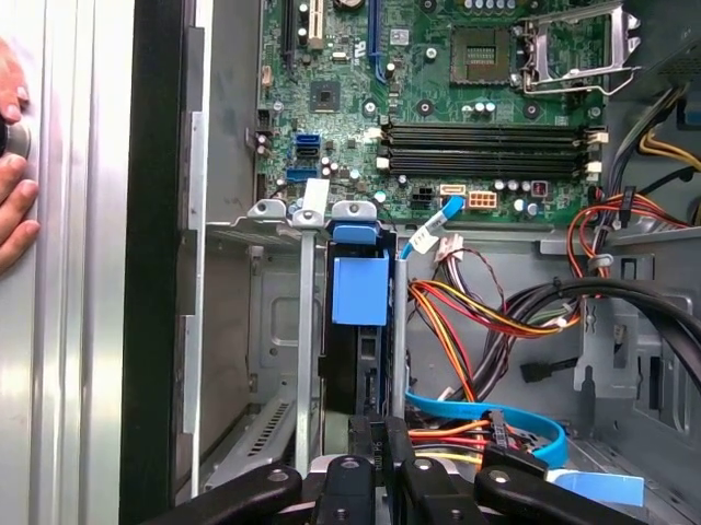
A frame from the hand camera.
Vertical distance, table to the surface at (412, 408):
0.099 m
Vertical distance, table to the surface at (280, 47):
0.020 m
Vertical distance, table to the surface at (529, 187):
0.018 m
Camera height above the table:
0.323 m
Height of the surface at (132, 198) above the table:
0.173 m
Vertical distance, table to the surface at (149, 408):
0.173 m
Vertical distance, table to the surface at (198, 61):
0.166 m
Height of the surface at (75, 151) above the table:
0.000 m
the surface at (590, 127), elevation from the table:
0.020 m
